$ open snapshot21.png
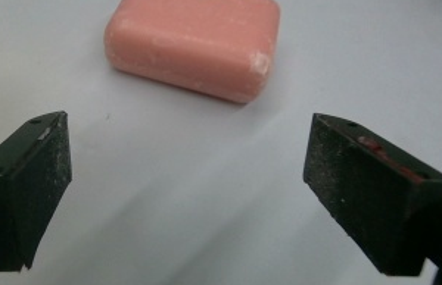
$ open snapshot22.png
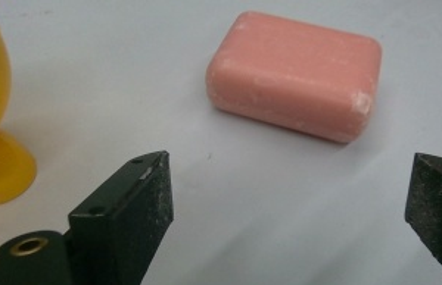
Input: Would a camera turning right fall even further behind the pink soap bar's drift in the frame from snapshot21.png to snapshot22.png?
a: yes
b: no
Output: b
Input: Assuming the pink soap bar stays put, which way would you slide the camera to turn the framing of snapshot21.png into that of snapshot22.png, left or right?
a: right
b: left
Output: b
